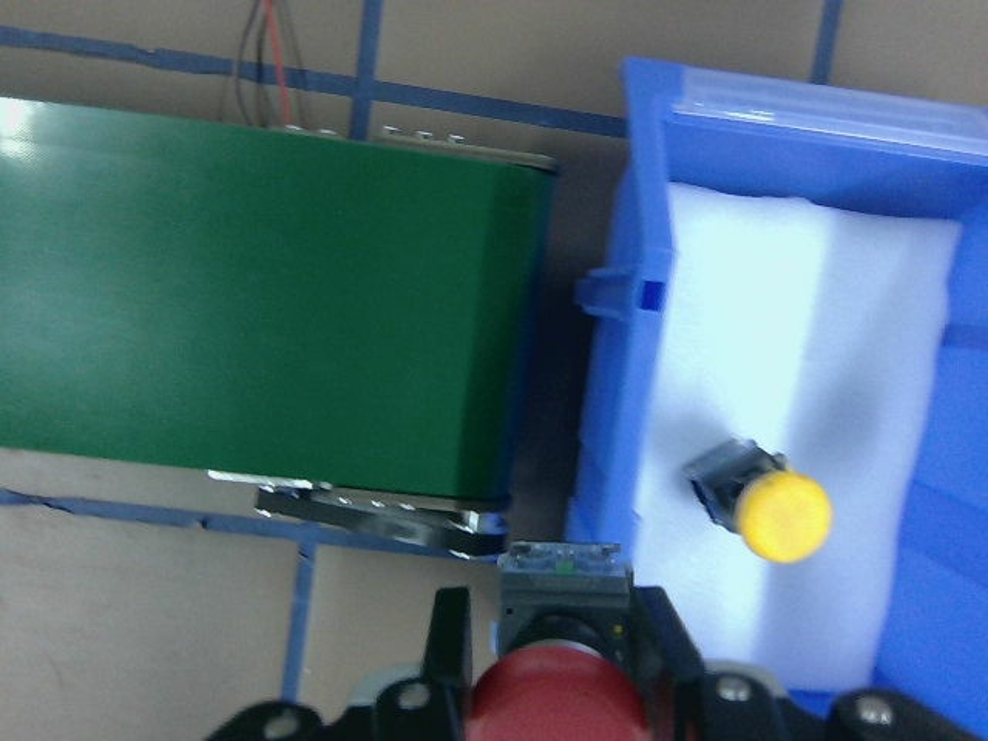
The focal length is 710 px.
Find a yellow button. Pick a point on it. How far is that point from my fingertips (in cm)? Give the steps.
Where the fingertips would meet: at (551, 634), depth ≈ 16.0 cm
Yellow button: at (783, 513), depth ≈ 31.3 cm
Forward = object depth - fingertip depth = 31.3 - 16.0 = 15.3 cm
Right of the fingertips ≈ 11.2 cm
Down from the fingertips ≈ 0.5 cm
Total distance = √(forward² + right² + down²) = √(15.3² + 11.2² + 0.5²) = 19.0 cm
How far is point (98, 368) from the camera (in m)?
0.309
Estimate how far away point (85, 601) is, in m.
0.398
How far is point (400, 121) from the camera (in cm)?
37.0
